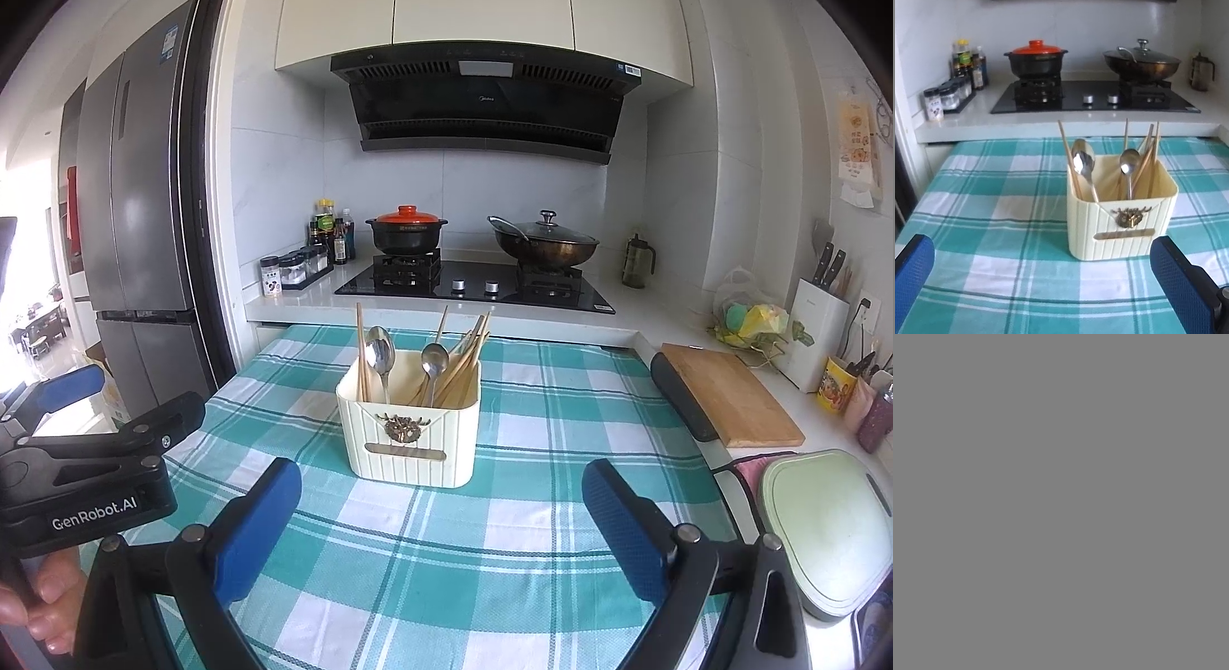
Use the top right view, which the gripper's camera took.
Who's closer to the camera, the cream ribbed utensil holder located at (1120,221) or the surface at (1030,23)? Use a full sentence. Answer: The cream ribbed utensil holder located at (1120,221) and the surface at (1030,23) differ in depth, and the closer of them is the cream ribbed utensil holder located at (1120,221).
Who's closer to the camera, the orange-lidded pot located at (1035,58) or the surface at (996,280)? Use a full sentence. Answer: The orange-lidded pot located at (1035,58) and the surface at (996,280) differ in depth, and the closer of them is the surface at (996,280).
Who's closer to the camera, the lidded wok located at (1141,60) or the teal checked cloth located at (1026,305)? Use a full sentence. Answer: The lidded wok located at (1141,60) and the teal checked cloth located at (1026,305) differ in depth, and the closer of them is the teal checked cloth.
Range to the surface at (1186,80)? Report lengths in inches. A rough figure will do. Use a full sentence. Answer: The estimated depth of the surface at (1186,80) from the camera is 49 inches.
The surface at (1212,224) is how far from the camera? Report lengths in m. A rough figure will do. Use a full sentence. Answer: Seen from the camera, the surface at (1212,224) lies at a depth of 0.45 metres.
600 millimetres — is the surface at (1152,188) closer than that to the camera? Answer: yes
